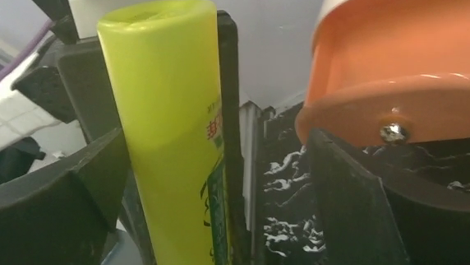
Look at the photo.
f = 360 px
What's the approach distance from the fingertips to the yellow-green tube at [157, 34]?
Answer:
roughly 0.005 meters
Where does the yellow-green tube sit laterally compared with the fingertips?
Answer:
0.019 meters left
